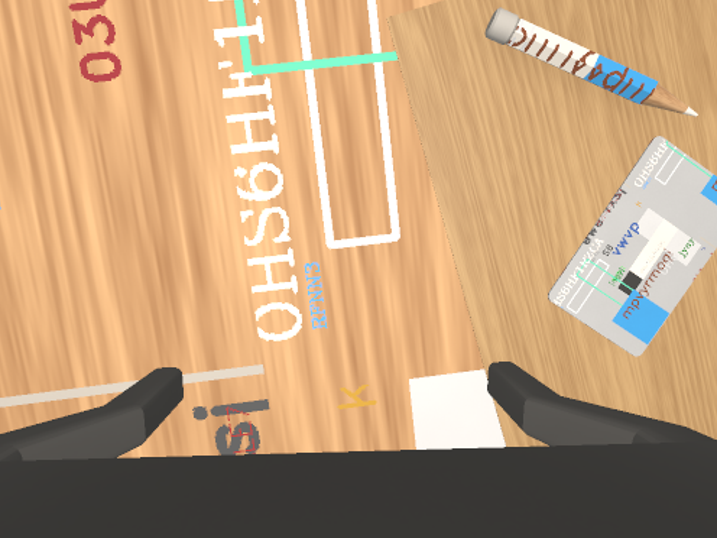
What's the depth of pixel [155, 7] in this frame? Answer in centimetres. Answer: Roughly 14.8 centimeters from the viewpoint.
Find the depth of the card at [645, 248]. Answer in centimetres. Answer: I'd estimate 16.7 centimeters.
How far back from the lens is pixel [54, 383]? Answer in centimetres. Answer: About 16.0 centimeters.
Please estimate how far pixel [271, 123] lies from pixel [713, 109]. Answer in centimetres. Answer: approx 19.3 centimeters
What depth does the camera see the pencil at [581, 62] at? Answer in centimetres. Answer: 14.9 centimeters from the camera.
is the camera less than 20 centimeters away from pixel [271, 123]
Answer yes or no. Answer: Yes
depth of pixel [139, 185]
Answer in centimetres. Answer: Looks like 15.4 centimeters.
